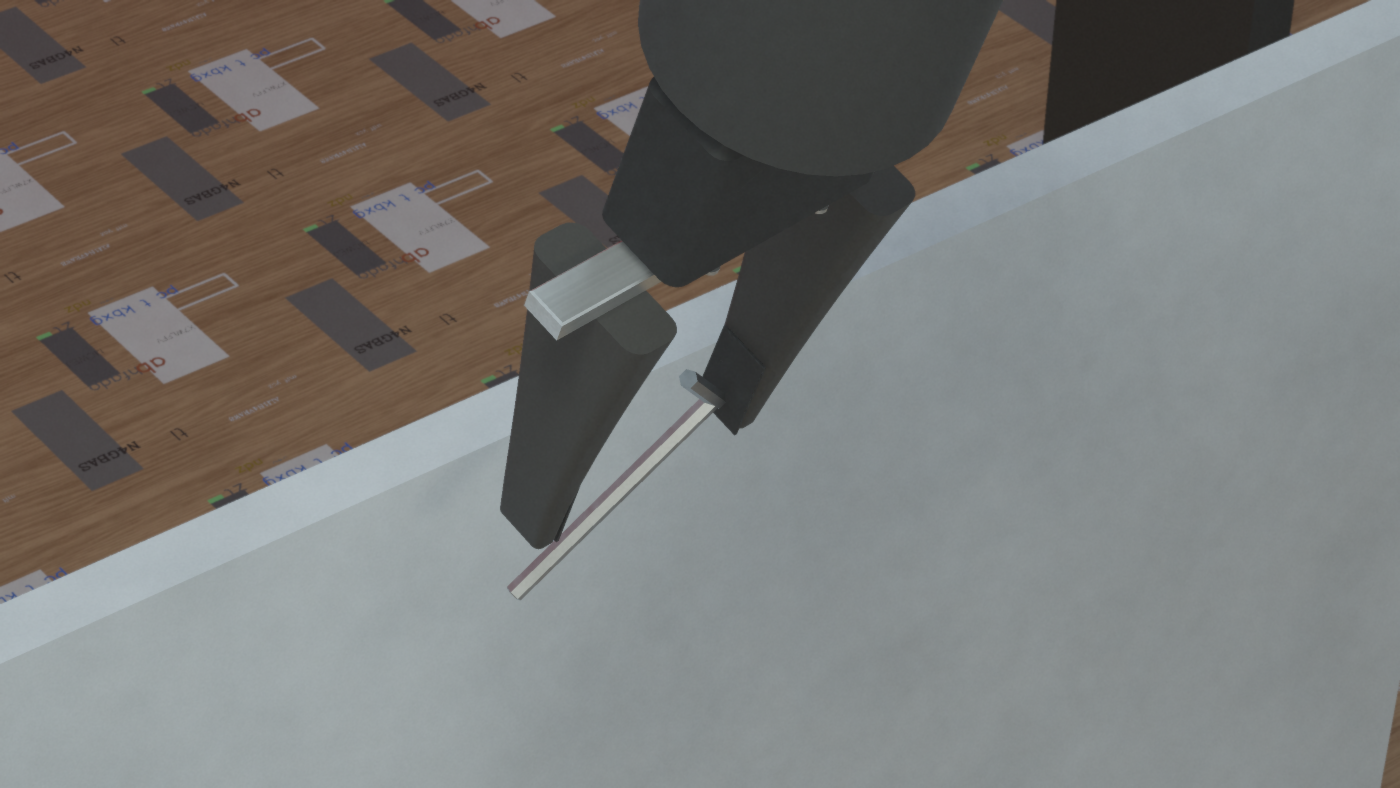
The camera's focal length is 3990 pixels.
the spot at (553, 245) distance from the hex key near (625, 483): 11 centimeters.
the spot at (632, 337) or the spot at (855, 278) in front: The spot at (632, 337).
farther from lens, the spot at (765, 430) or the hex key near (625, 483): The spot at (765, 430).
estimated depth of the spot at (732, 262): 274 centimeters.
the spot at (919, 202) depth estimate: 118 centimeters.
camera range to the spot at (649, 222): 86 centimeters.
